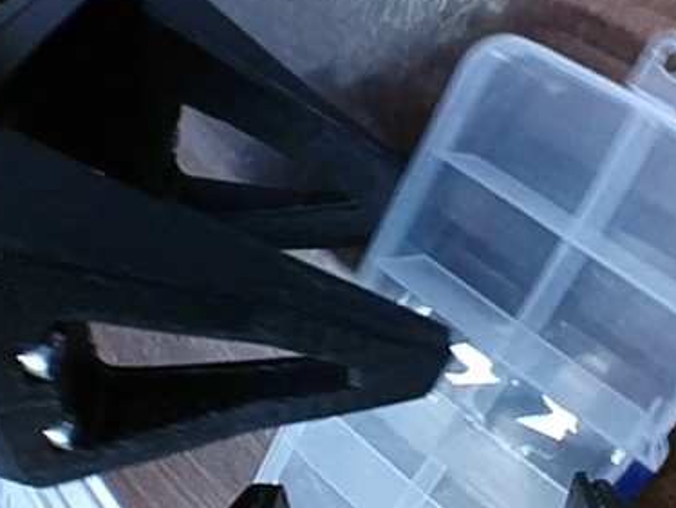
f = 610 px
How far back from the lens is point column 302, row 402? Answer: around 0.101 meters
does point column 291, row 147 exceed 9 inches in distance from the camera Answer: no
